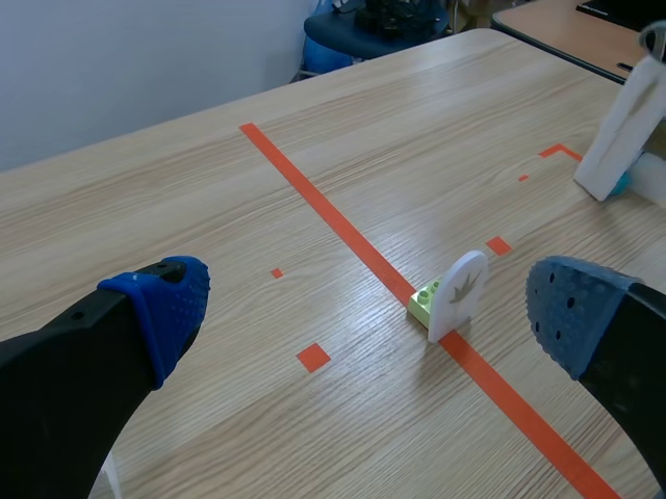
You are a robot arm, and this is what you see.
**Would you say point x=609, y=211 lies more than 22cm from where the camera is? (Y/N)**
Y.

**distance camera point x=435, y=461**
27.4cm.

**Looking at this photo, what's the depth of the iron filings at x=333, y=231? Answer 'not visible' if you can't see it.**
not visible

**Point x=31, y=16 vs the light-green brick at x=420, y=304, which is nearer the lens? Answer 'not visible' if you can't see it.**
The light-green brick at x=420, y=304.

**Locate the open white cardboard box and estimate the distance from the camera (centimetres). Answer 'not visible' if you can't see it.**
not visible

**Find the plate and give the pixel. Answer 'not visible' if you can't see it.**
not visible

